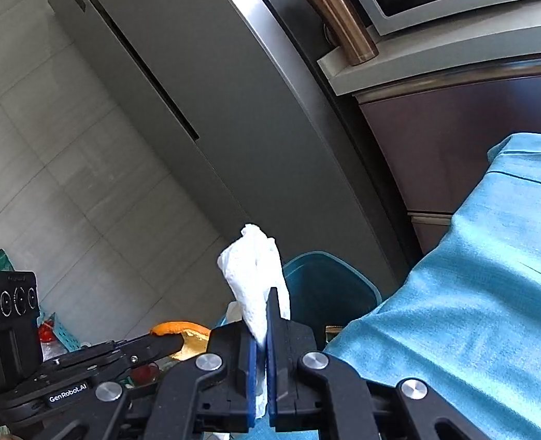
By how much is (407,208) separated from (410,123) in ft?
0.807

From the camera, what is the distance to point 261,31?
1.745 feet

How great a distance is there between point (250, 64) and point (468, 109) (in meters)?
0.426

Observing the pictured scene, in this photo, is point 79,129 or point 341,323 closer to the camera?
point 341,323

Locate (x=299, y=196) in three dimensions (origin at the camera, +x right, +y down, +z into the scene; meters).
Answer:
(0.076, -0.061, 0.841)

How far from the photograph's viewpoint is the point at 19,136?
0.969 meters

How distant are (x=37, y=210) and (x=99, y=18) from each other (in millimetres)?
778

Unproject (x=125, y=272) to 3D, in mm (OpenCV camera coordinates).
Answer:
(-627, 229, 1272)

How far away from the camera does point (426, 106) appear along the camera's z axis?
0.506 m

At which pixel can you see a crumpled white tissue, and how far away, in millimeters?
(255, 273), 113 millimeters

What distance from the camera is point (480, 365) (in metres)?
0.150

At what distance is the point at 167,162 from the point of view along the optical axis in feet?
4.302

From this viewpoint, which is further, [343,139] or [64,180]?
[64,180]

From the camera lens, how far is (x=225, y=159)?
0.958 metres

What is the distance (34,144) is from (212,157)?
0.776 metres

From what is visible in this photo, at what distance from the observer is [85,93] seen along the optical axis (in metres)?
1.125

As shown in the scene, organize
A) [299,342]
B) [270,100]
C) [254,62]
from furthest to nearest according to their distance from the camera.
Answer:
1. [270,100]
2. [254,62]
3. [299,342]

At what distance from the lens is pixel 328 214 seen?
2.661 ft
